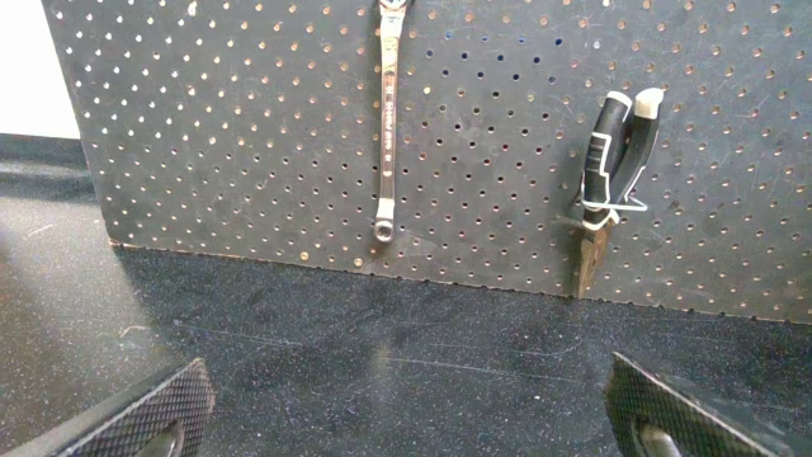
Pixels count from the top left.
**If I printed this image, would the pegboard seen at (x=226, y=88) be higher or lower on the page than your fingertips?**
higher

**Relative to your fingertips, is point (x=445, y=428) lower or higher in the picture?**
lower

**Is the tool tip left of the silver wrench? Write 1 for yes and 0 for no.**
0

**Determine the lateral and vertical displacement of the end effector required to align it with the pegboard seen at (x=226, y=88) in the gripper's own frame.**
left 15.7 centimetres and up 2.8 centimetres

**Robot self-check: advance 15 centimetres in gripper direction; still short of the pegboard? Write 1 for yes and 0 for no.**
1

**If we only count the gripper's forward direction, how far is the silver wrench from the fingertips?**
about 24.0 centimetres

